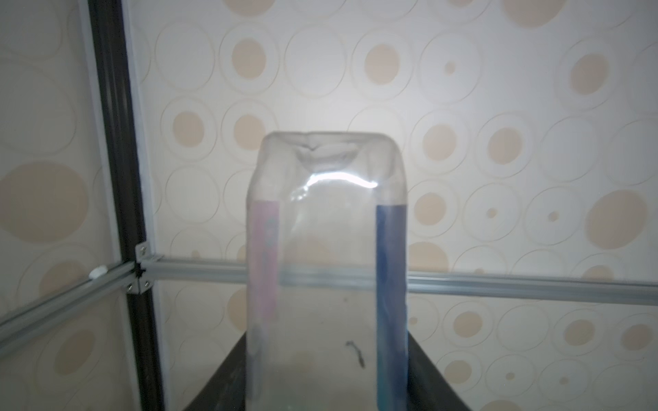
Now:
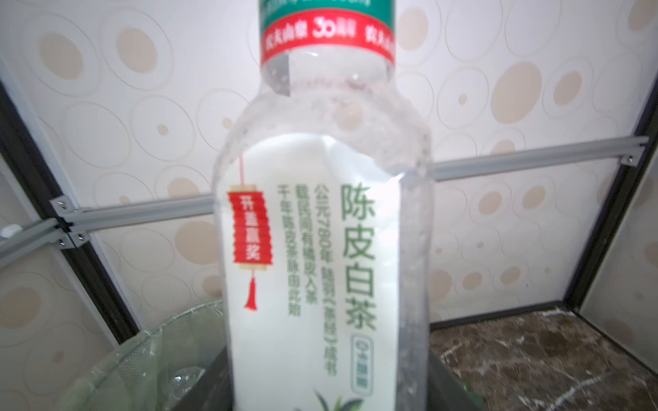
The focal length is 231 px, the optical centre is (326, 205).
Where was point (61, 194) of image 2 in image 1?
[144, 240]
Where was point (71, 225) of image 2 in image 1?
[143, 272]
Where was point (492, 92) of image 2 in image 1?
[586, 214]
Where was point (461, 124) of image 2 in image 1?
[548, 240]
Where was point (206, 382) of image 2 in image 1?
on the gripper
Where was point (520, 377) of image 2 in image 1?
out of view
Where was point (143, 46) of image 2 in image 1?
[256, 129]
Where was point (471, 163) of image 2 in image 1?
[561, 285]
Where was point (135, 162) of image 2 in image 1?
[217, 222]
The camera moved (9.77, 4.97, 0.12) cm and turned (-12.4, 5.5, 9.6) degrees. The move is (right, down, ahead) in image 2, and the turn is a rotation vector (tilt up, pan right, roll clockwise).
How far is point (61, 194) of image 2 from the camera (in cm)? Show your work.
In image 1: (144, 240)
Lens distortion: small
Corrected for the turn = (144, 240) rotated by (12.4, -5.5, -9.6) degrees = (115, 224)
Disparity in x = 115 - 61 = 54 px
Pixels from centre = 115 - 326 = -211 px
Depth = (focal length * move right - pixels from centre * move ahead) / disparity = (231 * 9.77 - (-211) * 0.12) / 54 = (2256.87 - (-25.32)) / 54 = 2282.19 / 54 = 42.3 cm
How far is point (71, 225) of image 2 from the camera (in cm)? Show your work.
In image 1: (143, 272)
Lens distortion: small
Corrected for the turn = (143, 272) rotated by (12.4, -5.5, -9.6) degrees = (126, 255)
Disparity in x = 126 - 71 = 55 px
Pixels from centre = 126 - 326 = -200 px
Depth = (focal length * move right - pixels from centre * move ahead) / disparity = (231 * 9.77 - (-200) * 0.12) / 55 = (2256.87 - (-24)) / 55 = 2280.87 / 55 = 41.5 cm
